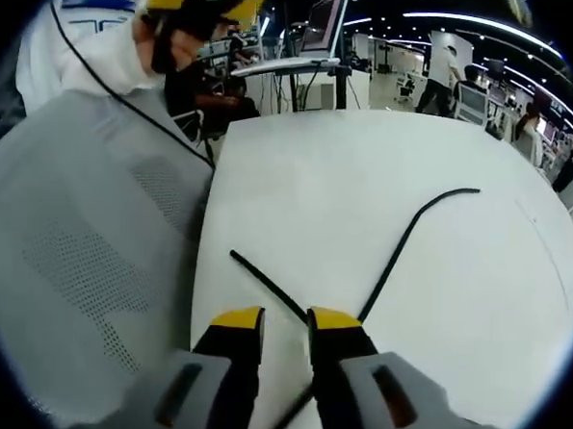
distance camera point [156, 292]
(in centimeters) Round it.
roughly 16 cm

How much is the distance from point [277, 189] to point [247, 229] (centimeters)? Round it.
roughly 7 cm

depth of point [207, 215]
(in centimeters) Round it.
roughly 24 cm

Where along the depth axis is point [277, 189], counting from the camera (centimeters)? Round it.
roughly 26 cm

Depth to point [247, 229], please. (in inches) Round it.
roughly 9 in

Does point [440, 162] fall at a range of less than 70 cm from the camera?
yes

